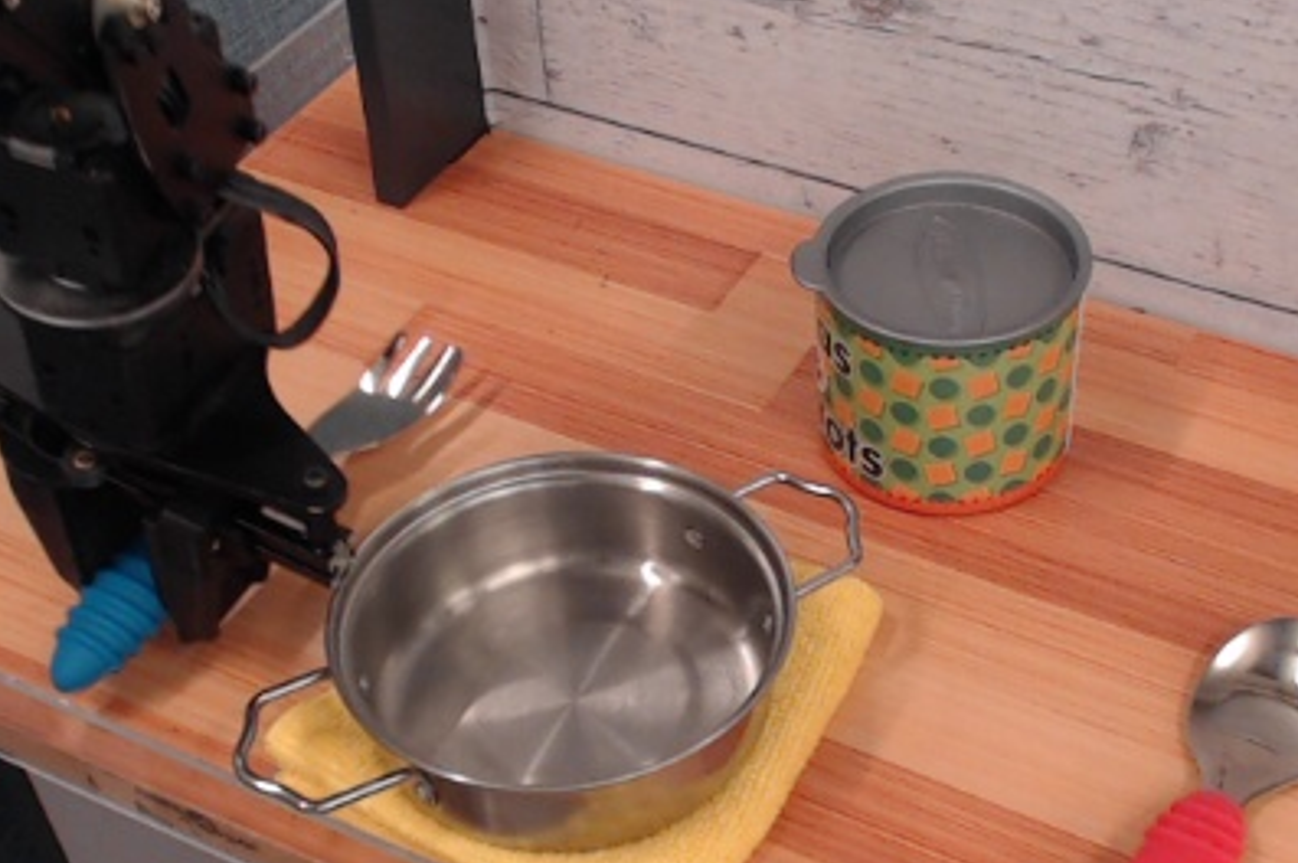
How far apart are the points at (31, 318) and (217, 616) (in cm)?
9.5
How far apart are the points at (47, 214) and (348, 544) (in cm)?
9.8
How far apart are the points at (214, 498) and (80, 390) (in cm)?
3.6
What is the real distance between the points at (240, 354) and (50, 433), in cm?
4.5
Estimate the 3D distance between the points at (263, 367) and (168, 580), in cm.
5.2
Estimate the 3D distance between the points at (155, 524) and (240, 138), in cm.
8.9
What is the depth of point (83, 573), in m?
0.454
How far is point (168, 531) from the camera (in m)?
0.419
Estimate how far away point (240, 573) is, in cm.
46.1
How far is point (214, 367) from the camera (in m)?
0.414
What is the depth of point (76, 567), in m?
0.453
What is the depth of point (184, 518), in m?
0.418
